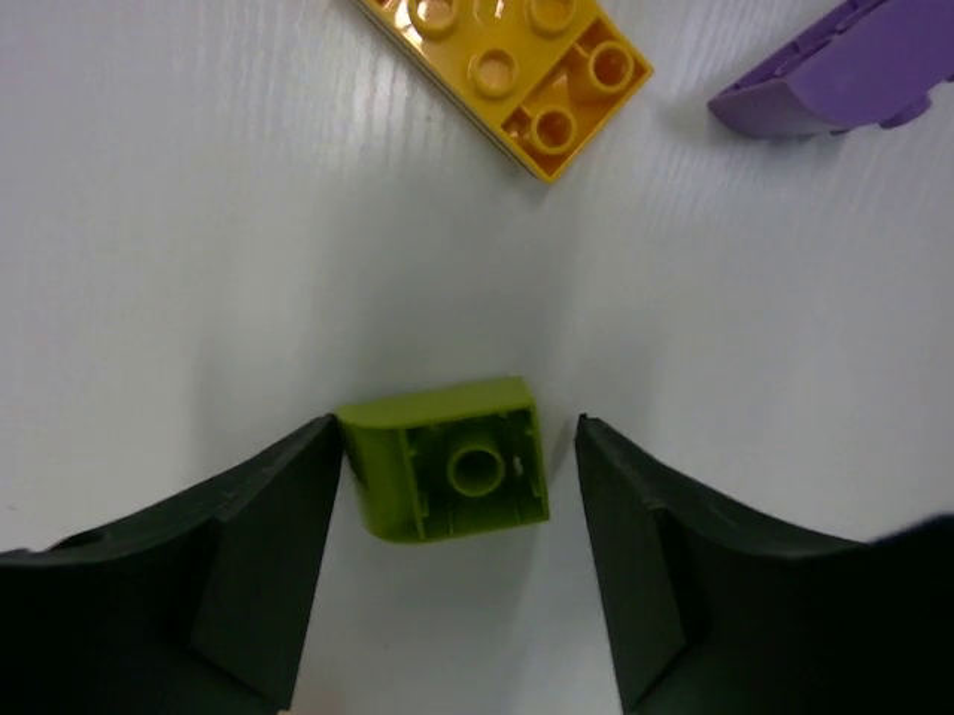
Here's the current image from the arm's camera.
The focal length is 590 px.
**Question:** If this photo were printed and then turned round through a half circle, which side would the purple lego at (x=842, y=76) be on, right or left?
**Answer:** left

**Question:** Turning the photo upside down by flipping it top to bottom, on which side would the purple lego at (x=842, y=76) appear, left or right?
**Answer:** right

